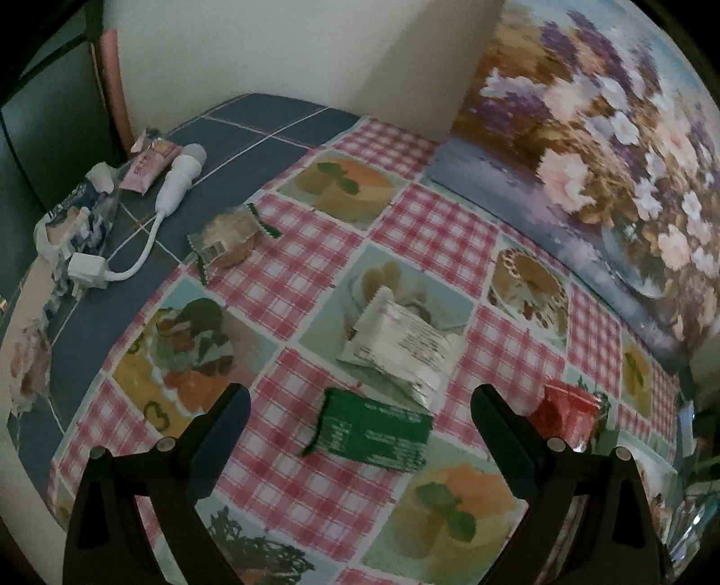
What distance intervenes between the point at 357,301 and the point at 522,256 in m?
0.213

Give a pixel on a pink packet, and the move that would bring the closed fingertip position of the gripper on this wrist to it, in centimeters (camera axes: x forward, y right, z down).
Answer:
(150, 164), offset (11.6, -27.2, -22.4)

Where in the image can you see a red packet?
(569, 412)

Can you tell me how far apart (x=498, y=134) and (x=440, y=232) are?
14.9 cm

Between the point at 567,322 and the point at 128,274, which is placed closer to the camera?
the point at 128,274

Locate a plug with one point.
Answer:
(88, 269)

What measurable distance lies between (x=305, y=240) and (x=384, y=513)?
239mm

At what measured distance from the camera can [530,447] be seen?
0.064 metres

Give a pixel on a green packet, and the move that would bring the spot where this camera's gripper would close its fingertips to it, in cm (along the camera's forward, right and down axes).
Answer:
[373,429], offset (3.0, 0.9, 4.1)

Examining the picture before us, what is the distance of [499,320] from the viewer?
0.239 m

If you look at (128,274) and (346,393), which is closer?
(346,393)

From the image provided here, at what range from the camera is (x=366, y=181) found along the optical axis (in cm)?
30.3

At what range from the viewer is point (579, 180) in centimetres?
22.2

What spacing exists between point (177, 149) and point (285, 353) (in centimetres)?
34.1

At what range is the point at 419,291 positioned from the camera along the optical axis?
24.1 cm

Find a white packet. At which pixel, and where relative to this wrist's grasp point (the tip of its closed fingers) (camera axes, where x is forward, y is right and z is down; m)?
[400, 346], offset (0.064, 0.030, -0.008)

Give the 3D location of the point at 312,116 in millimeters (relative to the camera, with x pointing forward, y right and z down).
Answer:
(378, -77, -324)

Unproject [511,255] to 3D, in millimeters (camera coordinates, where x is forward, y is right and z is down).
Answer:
(282, 179, -62)

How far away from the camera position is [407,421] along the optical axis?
0.165 metres

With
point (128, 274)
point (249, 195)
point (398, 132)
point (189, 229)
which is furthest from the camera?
point (398, 132)

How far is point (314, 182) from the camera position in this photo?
29.0 centimetres

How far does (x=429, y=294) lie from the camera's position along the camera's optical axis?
24.1 centimetres
